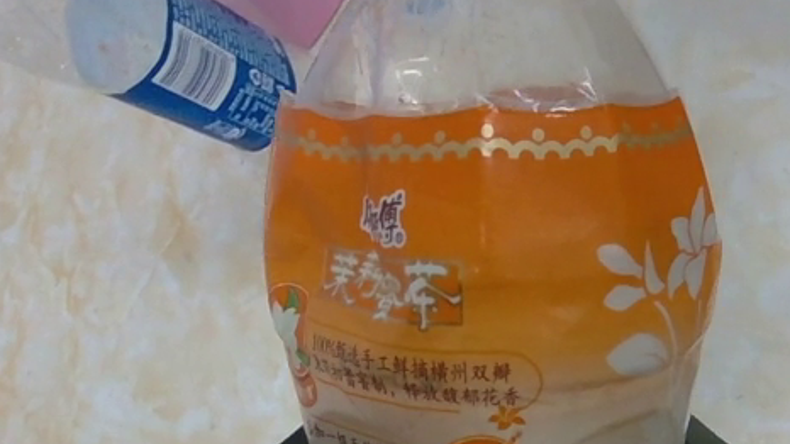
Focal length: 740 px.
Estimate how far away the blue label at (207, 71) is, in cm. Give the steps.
Actual span ≈ 5.1 cm
Endpoints: (186, 124), (231, 12)
Span in the image = √((231 − 186)² + (124 − 12)²) = 121 px
Depth = focal length × actual span / span in the image = 740 × 5.1 / 121 = 31.2 cm
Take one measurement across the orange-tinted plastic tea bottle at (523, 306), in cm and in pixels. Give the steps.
Actual span ≈ 5.5 cm
Endpoints: (272, 306), (709, 306)
Span in the image = 709 − 272 = 437 px
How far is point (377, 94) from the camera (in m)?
0.08
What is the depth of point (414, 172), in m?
0.08
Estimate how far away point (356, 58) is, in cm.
8.4
